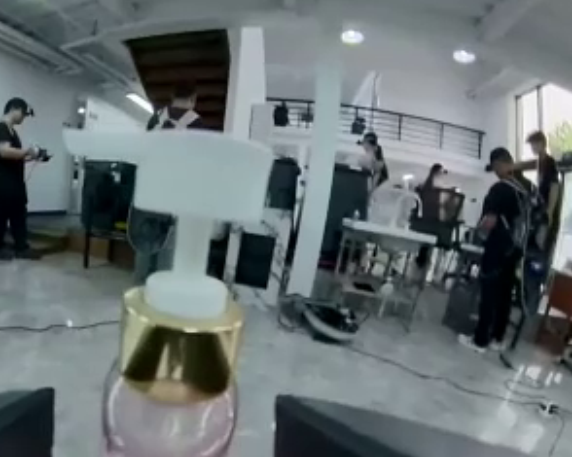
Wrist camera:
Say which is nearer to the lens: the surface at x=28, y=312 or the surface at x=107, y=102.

the surface at x=28, y=312

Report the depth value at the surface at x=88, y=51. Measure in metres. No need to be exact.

2.9 m

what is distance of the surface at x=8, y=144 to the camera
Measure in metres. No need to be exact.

1.9 m

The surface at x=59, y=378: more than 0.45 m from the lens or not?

yes

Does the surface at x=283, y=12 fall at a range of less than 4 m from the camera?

yes

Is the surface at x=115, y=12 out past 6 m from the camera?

no

